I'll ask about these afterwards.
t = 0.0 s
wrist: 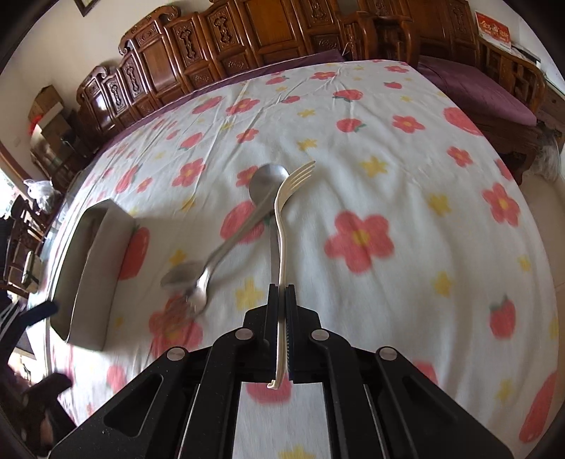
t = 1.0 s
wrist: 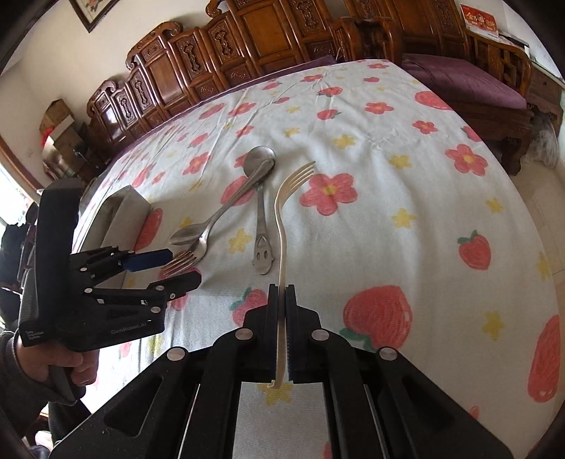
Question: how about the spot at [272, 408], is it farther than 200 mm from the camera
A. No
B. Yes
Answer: A

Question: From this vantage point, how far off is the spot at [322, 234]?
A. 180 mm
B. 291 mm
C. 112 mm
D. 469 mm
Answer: A

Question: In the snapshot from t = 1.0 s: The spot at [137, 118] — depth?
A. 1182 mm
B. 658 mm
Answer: A

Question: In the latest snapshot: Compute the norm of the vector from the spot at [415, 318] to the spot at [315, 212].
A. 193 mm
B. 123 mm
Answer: B

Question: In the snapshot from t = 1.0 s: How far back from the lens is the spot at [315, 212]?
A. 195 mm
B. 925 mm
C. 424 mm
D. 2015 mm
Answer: A

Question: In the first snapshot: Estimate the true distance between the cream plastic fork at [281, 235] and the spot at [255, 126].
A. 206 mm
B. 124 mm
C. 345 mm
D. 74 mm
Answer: A

